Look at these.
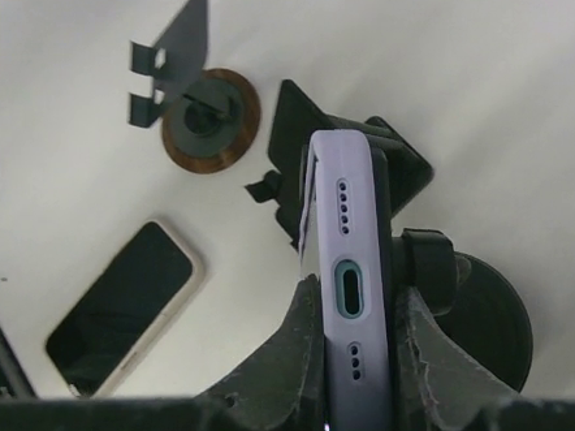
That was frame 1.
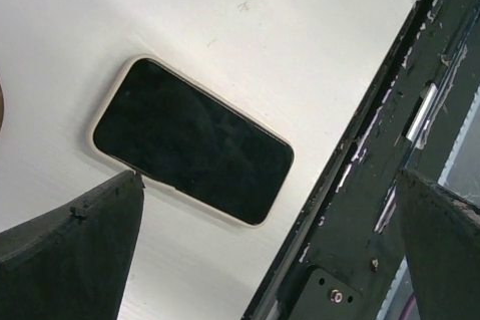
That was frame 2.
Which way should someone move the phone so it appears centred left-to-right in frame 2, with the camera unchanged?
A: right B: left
A: right

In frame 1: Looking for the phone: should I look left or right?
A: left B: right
A: left

